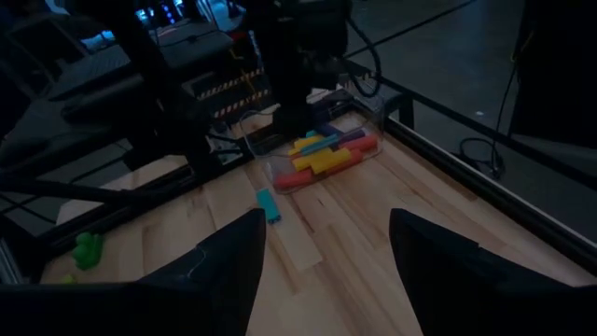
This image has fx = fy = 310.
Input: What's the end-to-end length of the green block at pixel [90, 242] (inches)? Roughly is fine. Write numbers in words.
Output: Three inches
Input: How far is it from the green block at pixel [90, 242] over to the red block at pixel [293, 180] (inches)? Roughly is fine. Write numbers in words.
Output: Sixteen inches
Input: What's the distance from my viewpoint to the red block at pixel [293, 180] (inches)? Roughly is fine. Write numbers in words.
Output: Twenty-two inches
